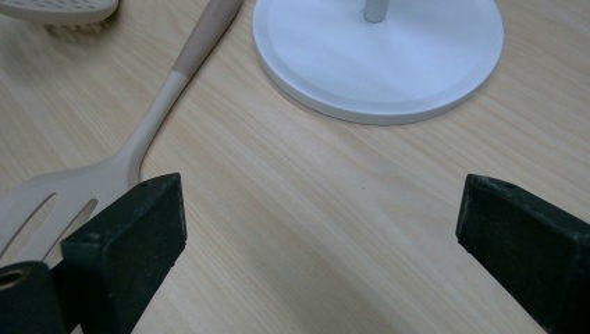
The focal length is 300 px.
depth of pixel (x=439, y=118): 22.6 cm
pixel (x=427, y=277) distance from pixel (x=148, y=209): 16.7 cm
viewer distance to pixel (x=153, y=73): 25.5 cm
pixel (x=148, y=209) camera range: 7.1 cm
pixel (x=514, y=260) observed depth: 7.6 cm
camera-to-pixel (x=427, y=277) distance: 18.0 cm
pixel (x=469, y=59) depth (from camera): 23.3 cm
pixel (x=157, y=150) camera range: 22.2 cm
